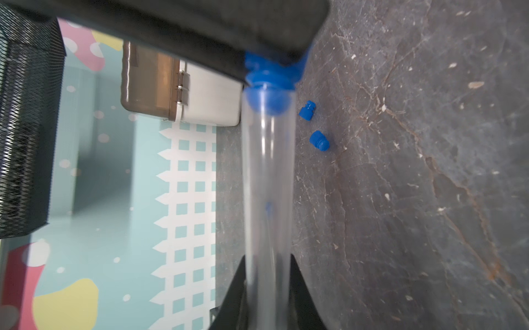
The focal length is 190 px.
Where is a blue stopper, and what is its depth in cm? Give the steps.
Pixel: (318, 141)
Edges: (312, 134), (327, 149)
Size in pixels = √((327 - 312)² + (149 - 134)²) = 21 px
Physical size ≈ 2.3 cm
Depth = focal length × physical size / size in pixels = 190 × 2.3 / 21 = 20.8 cm
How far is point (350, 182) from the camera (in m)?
0.185
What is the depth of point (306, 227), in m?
0.233
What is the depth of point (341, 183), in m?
0.193
